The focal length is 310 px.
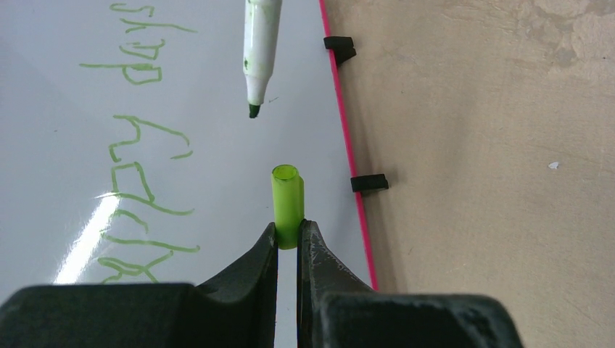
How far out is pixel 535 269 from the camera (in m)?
0.216

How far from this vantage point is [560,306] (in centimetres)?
20.5

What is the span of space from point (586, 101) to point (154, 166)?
32.2cm

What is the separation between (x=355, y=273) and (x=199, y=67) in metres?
0.231

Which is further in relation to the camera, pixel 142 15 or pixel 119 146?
pixel 142 15

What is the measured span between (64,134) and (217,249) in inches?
5.84

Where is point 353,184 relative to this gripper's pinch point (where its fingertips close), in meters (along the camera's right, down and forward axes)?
(0.044, -0.018, 0.124)

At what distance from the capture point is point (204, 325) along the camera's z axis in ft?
0.138

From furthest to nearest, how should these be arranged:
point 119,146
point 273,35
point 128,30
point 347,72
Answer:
point 347,72 → point 128,30 → point 119,146 → point 273,35

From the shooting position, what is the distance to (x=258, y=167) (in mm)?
268

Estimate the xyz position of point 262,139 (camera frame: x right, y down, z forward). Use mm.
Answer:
(-44, -33, 277)

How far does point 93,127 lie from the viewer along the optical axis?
0.804 feet

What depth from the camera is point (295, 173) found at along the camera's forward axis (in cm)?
12.2

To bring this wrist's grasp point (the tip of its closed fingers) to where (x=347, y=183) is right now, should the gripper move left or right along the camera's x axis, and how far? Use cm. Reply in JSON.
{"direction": "right", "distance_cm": 3.9}

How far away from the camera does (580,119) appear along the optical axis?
0.215 metres

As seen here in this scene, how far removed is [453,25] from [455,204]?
0.164 meters

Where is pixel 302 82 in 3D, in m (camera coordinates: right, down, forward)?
(-0.010, -0.094, 0.309)

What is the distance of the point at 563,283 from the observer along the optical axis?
0.206m

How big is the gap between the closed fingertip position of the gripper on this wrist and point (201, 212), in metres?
0.124

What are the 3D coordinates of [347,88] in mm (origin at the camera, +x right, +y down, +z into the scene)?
(39, -99, 346)

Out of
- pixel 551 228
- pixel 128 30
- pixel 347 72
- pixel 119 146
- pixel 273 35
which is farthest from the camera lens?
pixel 347 72

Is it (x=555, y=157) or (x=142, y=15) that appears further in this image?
(x=142, y=15)

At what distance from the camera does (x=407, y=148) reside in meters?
0.290

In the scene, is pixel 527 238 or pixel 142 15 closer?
pixel 527 238

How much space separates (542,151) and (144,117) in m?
0.311

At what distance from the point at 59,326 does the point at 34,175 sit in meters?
0.261

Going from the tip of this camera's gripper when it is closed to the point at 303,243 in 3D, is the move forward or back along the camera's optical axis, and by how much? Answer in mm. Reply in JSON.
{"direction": "back", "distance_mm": 31}
